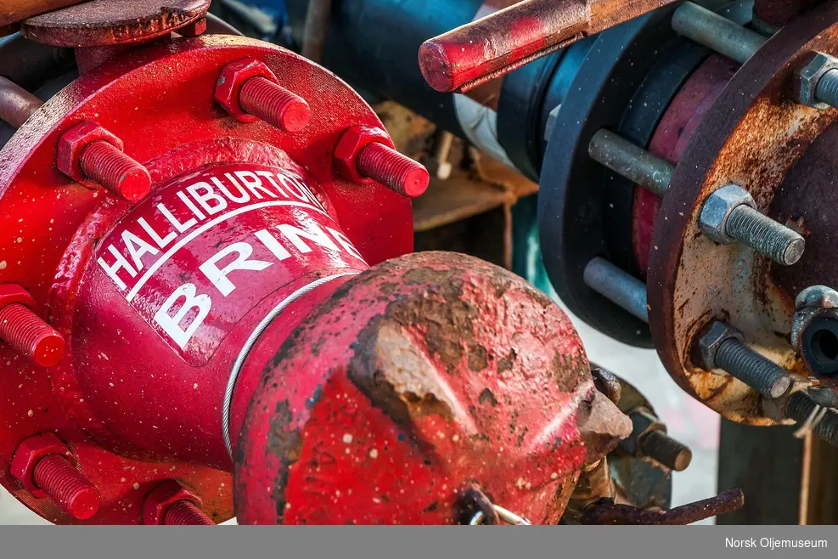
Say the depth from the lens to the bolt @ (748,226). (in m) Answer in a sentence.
From the viewpoint of this photo, the bolt @ (748,226) is 0.99 m away.
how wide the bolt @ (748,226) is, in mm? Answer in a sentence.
From the image, the width of the bolt @ (748,226) is estimated at 16 mm.
